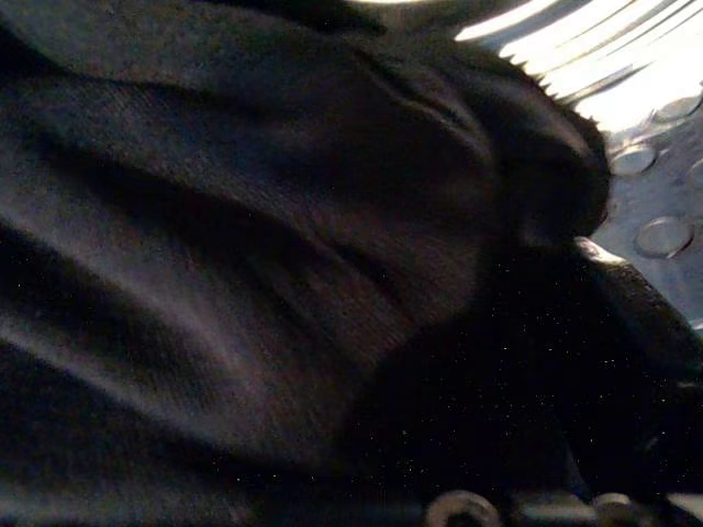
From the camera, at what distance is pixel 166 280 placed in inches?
2.36

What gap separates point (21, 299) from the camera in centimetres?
5.8

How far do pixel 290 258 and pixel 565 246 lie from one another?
0.042 metres

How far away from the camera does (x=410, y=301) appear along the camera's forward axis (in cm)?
6.4

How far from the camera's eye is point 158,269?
0.060 metres

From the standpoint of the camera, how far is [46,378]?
57 mm

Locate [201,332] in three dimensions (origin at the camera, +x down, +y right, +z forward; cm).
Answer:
(1.0, -2.0, 5.9)

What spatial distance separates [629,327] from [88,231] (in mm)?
77

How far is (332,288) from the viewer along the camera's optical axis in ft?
0.203

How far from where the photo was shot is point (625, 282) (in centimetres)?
6.8

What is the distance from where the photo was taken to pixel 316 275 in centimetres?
6.2

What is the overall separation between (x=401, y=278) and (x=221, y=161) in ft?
0.100

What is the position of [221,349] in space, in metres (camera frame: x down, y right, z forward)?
(0.012, -0.017, 0.058)

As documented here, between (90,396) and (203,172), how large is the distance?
1.29 inches

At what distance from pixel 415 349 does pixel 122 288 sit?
0.041m

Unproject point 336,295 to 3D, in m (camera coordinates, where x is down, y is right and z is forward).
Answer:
(0.005, -0.002, 0.062)

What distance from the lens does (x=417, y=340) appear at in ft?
0.208
